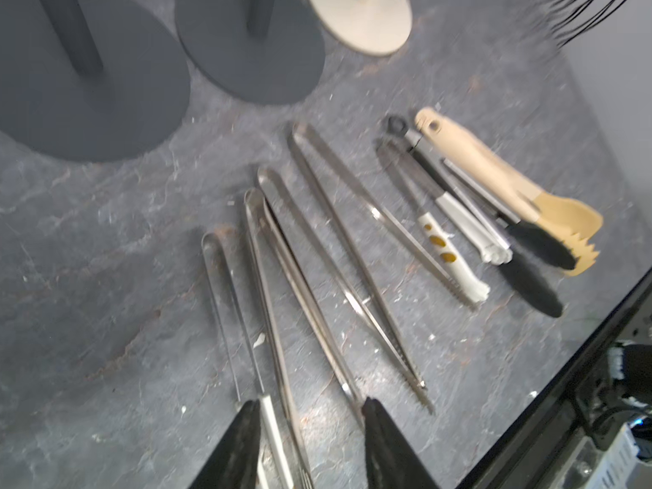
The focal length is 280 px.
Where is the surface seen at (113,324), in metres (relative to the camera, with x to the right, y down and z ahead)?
(-0.142, 0.050, 0.180)

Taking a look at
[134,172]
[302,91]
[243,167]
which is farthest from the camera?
[302,91]

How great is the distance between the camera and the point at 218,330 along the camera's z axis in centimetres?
20.4

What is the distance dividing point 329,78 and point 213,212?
0.597ft

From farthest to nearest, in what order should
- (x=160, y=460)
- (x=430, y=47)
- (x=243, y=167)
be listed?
(x=430, y=47) > (x=243, y=167) > (x=160, y=460)

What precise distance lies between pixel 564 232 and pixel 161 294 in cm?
42.7

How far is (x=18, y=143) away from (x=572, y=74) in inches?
28.48

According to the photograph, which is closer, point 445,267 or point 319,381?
point 319,381

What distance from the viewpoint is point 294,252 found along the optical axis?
0.237 metres

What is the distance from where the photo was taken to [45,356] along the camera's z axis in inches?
6.41

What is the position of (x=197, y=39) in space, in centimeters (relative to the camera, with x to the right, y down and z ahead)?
(-11.2, -16.7, 24.3)

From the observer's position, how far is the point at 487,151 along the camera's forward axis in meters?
0.337

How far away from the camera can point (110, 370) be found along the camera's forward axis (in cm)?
17.4

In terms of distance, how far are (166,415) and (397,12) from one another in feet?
1.486

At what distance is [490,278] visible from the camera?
0.328m

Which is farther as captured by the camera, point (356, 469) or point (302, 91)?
point (302, 91)

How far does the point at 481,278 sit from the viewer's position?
1.062 feet

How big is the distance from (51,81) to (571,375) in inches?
22.15

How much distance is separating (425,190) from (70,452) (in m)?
0.350

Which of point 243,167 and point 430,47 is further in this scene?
point 430,47

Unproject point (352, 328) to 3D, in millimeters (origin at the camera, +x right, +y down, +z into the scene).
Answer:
(23, 69, 248)

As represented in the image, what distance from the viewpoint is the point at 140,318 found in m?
0.187

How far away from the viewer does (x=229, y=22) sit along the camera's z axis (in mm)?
259
